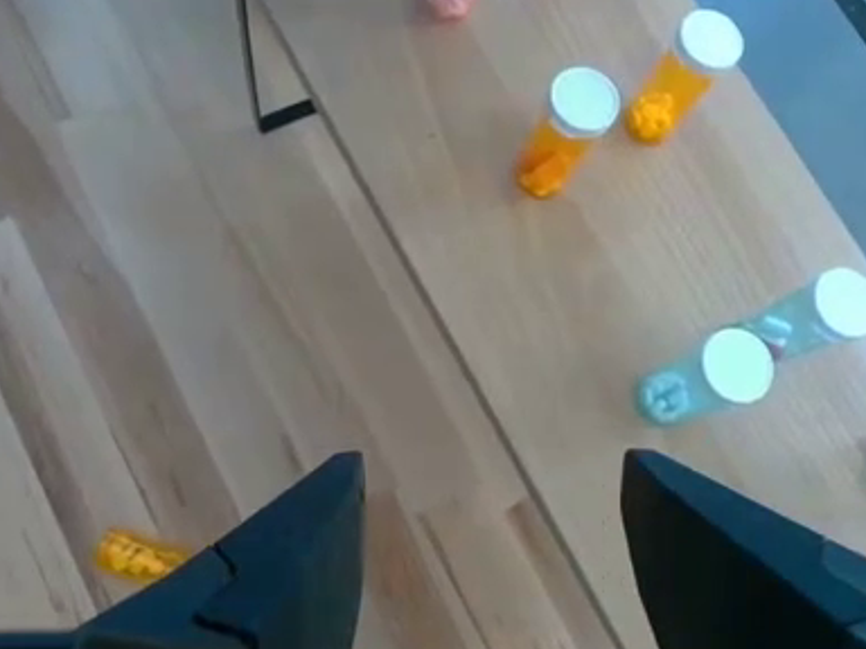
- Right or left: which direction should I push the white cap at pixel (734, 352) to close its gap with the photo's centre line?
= left
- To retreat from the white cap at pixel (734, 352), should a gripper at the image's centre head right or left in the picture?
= left
